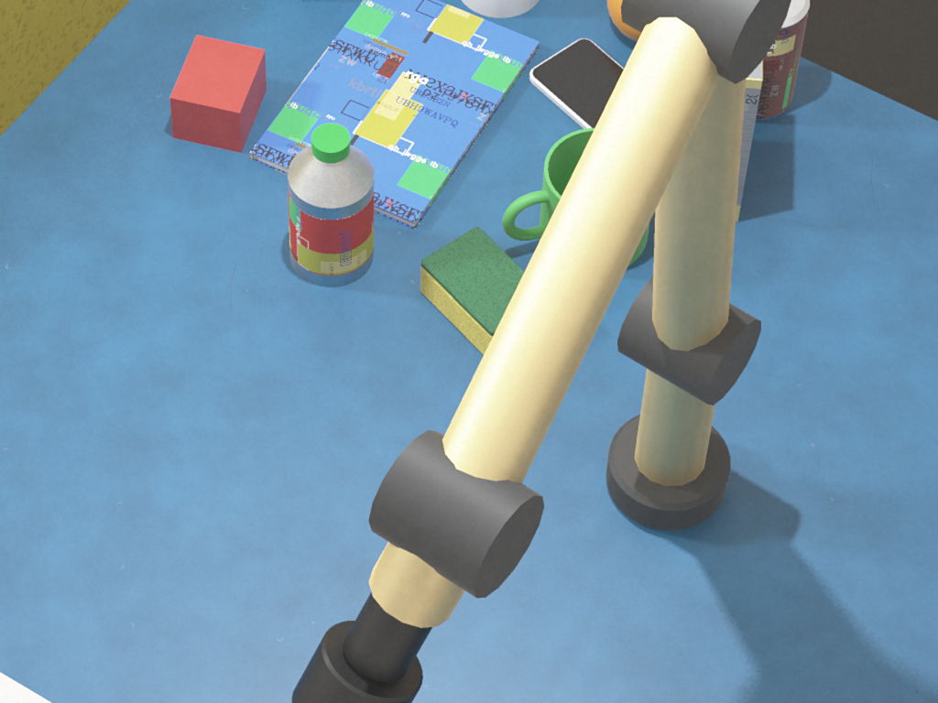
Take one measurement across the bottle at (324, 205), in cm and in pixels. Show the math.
Actual size ≈ 6.6 cm
Edges: (289, 205), (373, 205)
Apparent size = 373 − 289 = 84 px
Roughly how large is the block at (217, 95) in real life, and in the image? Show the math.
Actual size ≈ 8.8 cm
Edges: (206, 145), (229, 42)
Apparent size = √((229 − 206)² + (145 − 42)²) = 106 px
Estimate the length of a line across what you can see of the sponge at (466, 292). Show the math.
Actual size ≈ 6.9 cm
Edges: (444, 315), (506, 254)
Apparent size = √((506 − 444)² + (315 − 254)²) = 87 px
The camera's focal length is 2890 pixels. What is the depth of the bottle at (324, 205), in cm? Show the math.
Depth = focal length × actual size / apparent size = 2890 × 6.6 / 84 = 227.1 cm
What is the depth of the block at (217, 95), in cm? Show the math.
Depth = focal length × actual size / apparent size = 2890 × 8.8 / 106 = 239.9 cm
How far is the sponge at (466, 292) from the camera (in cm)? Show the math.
Depth = focal length × actual size / apparent size = 2890 × 6.9 / 87 = 229.2 cm
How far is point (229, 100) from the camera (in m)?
2.369
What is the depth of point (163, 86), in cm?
244.2
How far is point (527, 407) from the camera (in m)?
1.686
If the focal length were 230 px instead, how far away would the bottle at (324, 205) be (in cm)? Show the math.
Depth = focal length × actual size / apparent size = 230 × 6.6 / 84 = 18.1 cm
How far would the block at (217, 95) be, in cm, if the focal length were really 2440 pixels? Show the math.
Depth = focal length × actual size / apparent size = 2440 × 8.8 / 106 = 202.6 cm
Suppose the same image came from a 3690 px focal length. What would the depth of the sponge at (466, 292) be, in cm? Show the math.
Depth = focal length × actual size / apparent size = 3690 × 6.9 / 87 = 292.7 cm
